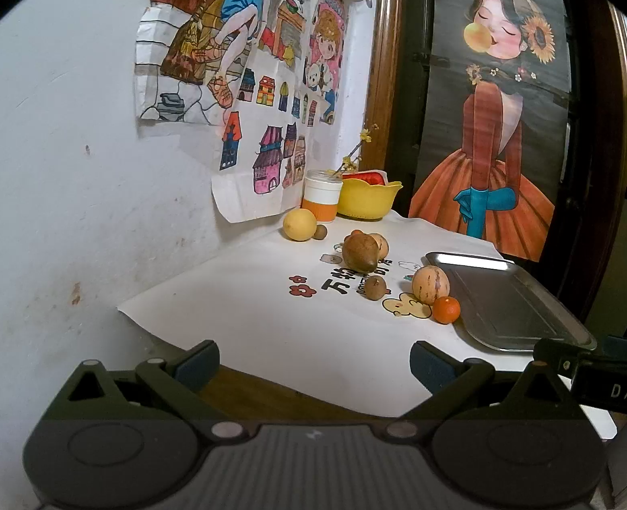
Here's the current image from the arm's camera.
From the camera's viewpoint, the closer of the spot at pixel x=340, y=275 and the spot at pixel x=407, y=436 is the spot at pixel x=407, y=436.
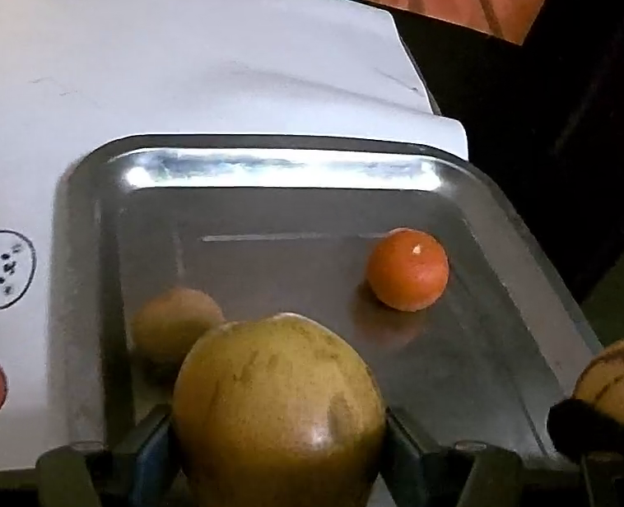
From the camera's viewpoint, the closer of the spot at pixel x=440, y=478 and the spot at pixel x=304, y=276 is the spot at pixel x=440, y=478.
